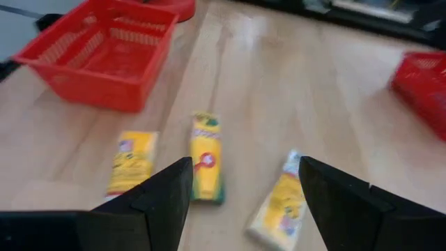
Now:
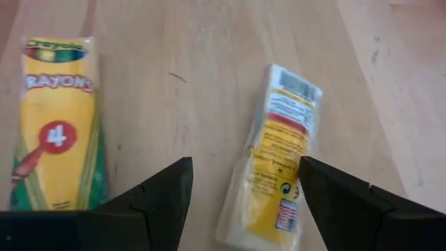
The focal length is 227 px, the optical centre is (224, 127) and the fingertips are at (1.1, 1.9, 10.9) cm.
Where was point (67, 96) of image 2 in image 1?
[211, 141]
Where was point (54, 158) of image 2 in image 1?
[205, 169]
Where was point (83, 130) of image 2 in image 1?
[218, 159]
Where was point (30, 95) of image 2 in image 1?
[197, 138]
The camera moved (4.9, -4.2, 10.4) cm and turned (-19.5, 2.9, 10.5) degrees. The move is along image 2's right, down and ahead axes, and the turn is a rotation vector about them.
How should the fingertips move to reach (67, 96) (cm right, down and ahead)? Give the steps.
In image 1: (211, 141)
Lens distortion: small
Without the rotation = (211, 141) rotated by (19.5, -2.9, -10.5) degrees = (194, 66)
Parallax in x = 194 − 67 = 127 px
Pixels from centre = 194 − 224 = -30 px
Depth = (focal length × move right − pixels from centre × move ahead) ÷ parallax = (227 × 4.9 − (-30) × 10.4) ÷ 127 = (1112.3 − (-312)) ÷ 127 = 1424.3 ÷ 127 = 11.2 cm
Right of the camera ≈ -7.9 cm
Down from the camera ≈ -1.5 cm
From the fingertips = (right, down, depth) − fingertips = (-7.9, -1.5, 11.2) − (1.1, 1.9, 10.9) = (-9.0, -3.4, 0.3) cm
Between the fingers? no
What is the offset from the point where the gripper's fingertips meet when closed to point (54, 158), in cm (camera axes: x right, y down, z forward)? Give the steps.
In image 1: (205, 169)
Lens distortion: small
Without the rotation = (205, 169) rotated by (19.5, -2.9, -10.5) degrees = (194, 95)
Parallax in x = 194 − 54 = 140 px
Pixels from centre = 194 − 224 = -30 px
Depth = (focal length × move right − pixels from centre × move ahead) ÷ parallax = (227 × 4.9 − (-30) × 10.4) ÷ 140 = (1112.3 − (-312)) ÷ 140 = 1424.3 ÷ 140 = 10.2 cm
Right of the camera = (x − centre x) × depth ÷ focal length = (54 − 224) × 10.2 ÷ 227 = -7.6 cm
Down from the camera = (y − centre y) × depth ÷ focal length = (158 − 127) × 10.2 ÷ 227 = 1.4 cm
From the fingertips = (right, down, depth) − fingertips = (-7.6, 1.4, 10.2) − (1.1, 1.9, 10.9) = (-8.7, -0.5, -0.7) cm
Between the fingers? no
